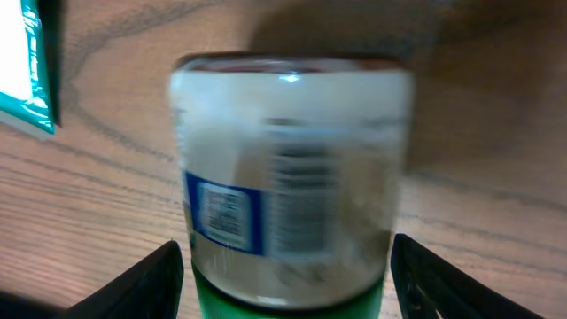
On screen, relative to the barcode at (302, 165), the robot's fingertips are lower.
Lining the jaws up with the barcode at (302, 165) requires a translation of 0.2 inches right and 1.6 inches up.
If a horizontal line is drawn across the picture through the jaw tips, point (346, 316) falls below it.
